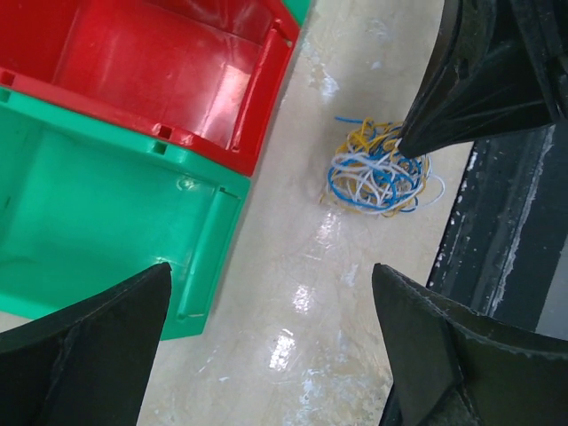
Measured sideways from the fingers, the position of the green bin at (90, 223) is 5.8 in left.
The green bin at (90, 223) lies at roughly 10.6 in from the camera.
